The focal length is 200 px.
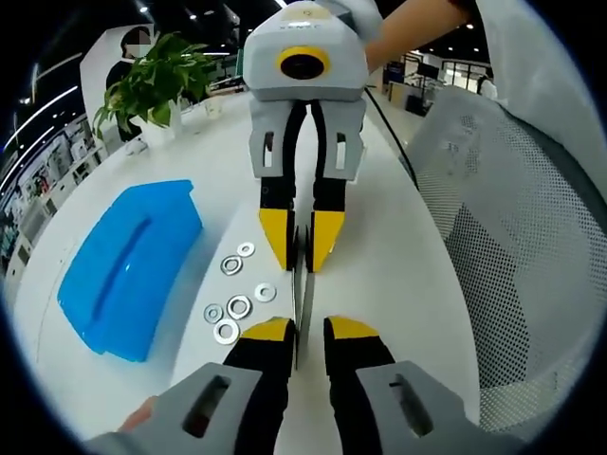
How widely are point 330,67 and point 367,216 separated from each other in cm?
14.4

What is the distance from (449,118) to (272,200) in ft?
0.91

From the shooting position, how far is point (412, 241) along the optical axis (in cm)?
16.9

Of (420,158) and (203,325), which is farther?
(420,158)

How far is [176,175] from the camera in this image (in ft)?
0.94

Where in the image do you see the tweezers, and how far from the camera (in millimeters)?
(302, 295), 139 millimeters

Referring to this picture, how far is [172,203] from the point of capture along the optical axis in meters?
0.18

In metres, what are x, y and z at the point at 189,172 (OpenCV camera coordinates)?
(-0.198, -0.093, 0.286)

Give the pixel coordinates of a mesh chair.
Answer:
[512, 238]

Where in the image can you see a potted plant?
[156, 85]

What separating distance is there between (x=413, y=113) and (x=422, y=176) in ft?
15.86

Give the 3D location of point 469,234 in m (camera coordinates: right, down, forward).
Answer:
(0.192, 0.007, 0.179)

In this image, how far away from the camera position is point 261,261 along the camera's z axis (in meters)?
0.16

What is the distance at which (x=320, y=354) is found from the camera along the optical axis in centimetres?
10.8

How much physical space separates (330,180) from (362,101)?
0.06 meters

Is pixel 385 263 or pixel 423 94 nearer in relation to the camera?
pixel 385 263

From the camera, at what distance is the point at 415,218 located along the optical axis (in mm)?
191

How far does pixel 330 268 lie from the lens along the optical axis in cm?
15.4

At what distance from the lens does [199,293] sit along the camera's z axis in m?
0.14

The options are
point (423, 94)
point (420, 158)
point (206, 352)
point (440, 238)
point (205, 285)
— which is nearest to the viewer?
point (206, 352)
